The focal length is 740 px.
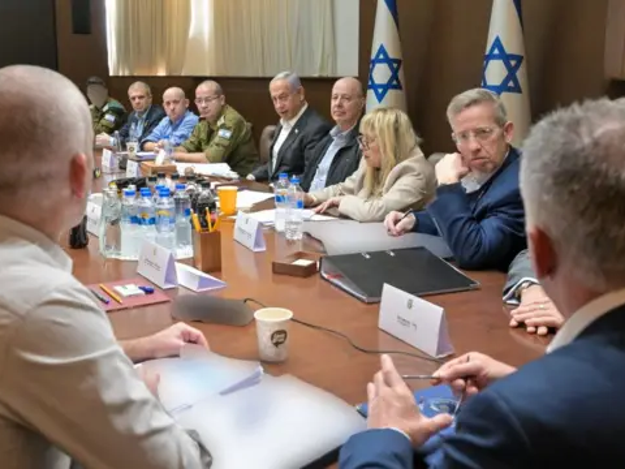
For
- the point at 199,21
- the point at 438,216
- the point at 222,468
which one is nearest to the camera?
the point at 222,468

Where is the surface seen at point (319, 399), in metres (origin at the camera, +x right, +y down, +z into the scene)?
(0.01, 0.28, 1.27)

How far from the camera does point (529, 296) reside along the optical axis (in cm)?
176

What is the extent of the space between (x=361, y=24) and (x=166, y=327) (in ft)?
12.7

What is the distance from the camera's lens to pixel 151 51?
7.83 m

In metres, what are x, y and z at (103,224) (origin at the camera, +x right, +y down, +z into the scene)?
(-0.68, -0.03, 2.36)

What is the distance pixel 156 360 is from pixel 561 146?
89cm

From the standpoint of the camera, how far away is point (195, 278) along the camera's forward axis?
77.5 inches

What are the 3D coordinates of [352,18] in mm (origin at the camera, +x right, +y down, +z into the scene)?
(281, -1532, 5245)

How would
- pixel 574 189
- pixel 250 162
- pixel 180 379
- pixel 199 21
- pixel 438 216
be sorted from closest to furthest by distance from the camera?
pixel 574 189 → pixel 180 379 → pixel 438 216 → pixel 250 162 → pixel 199 21

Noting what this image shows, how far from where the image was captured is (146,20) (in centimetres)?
777

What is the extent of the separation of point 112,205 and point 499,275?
122 cm

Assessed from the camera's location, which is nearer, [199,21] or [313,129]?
[313,129]

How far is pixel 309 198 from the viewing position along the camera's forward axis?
10.7 feet

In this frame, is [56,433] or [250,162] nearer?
[56,433]

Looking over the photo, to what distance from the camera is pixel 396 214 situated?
253cm

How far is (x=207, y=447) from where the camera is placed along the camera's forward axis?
111 centimetres

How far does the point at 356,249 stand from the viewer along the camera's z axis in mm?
2300

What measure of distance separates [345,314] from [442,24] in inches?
133

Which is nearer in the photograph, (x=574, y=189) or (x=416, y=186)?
(x=574, y=189)

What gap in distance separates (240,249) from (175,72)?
5618mm

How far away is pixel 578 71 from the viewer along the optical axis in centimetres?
378

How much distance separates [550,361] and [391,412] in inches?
15.1
